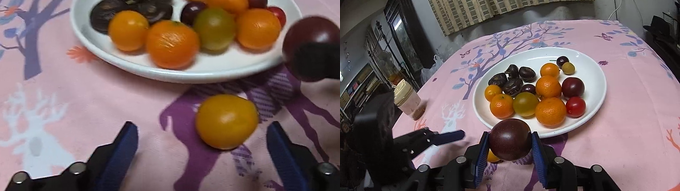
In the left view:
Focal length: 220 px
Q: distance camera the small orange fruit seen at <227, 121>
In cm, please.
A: About 12.5 centimetres
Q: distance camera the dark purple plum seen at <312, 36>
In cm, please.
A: About 10.8 centimetres
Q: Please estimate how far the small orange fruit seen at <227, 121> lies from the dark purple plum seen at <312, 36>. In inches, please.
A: About 2.7 inches
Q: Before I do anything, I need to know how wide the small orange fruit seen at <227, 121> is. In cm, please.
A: About 3.8 centimetres
